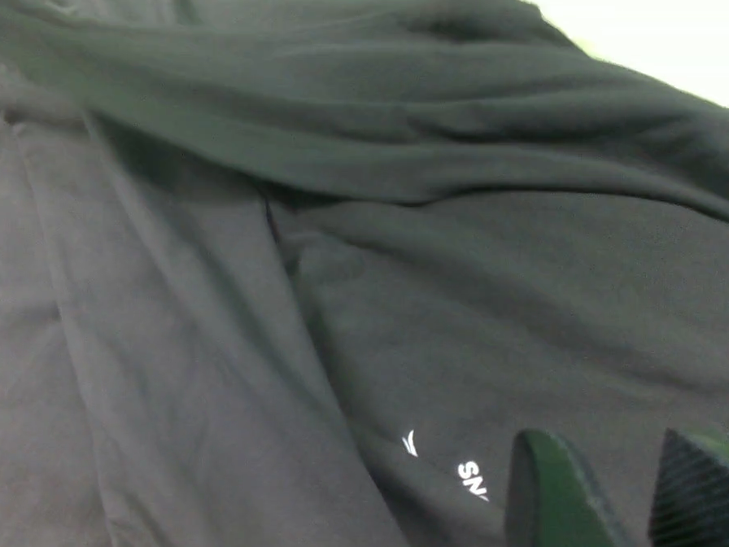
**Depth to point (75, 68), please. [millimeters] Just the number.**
477

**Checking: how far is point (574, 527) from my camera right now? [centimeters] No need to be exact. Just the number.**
9

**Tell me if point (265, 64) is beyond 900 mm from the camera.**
nope

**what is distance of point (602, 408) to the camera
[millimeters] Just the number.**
366

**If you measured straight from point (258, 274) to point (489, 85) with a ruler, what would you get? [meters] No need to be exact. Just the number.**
0.19

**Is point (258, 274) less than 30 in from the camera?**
yep

